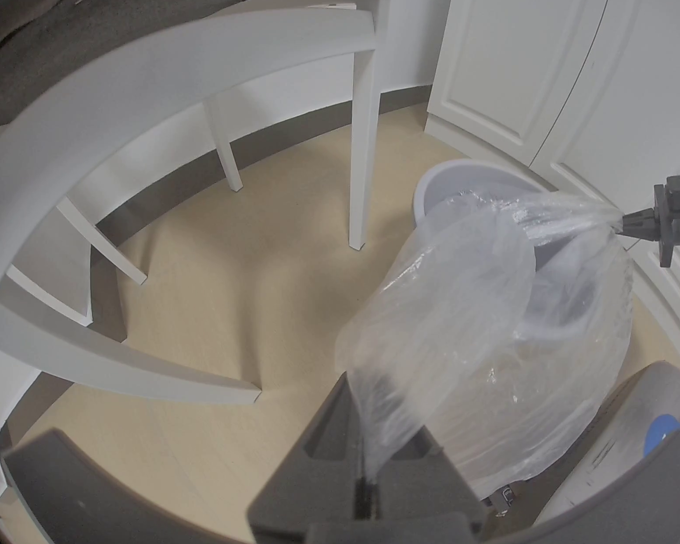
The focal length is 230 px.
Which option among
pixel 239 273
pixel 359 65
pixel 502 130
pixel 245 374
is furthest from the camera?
pixel 502 130

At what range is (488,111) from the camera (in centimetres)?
48.4

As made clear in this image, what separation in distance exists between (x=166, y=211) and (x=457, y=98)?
3.022ft

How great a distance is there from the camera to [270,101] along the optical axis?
519 mm

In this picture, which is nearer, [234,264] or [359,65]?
[359,65]

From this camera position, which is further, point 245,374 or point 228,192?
point 228,192

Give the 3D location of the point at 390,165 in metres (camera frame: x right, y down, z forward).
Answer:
(0.145, -0.311, 0.609)

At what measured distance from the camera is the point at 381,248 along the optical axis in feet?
1.512

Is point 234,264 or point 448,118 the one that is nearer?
point 234,264

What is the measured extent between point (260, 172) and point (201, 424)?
0.603 meters

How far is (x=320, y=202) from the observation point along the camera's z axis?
0.530m

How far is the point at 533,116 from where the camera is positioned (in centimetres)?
39.0

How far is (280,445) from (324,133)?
84.6cm

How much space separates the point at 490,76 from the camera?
0.408 metres

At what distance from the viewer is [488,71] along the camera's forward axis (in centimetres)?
40.4

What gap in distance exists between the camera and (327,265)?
44.2 centimetres

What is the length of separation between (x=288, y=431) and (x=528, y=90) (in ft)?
2.974

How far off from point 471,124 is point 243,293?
788 mm

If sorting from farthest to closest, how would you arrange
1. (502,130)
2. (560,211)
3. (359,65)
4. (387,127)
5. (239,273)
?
(387,127) → (502,130) → (239,273) → (359,65) → (560,211)

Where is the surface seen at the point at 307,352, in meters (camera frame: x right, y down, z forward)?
(-0.054, 0.131, 0.362)

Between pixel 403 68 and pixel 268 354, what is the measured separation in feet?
3.468

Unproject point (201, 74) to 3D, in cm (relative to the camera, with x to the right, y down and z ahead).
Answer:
(-6.6, -8.7, 7.2)

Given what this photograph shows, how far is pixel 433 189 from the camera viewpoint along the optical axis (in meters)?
0.226
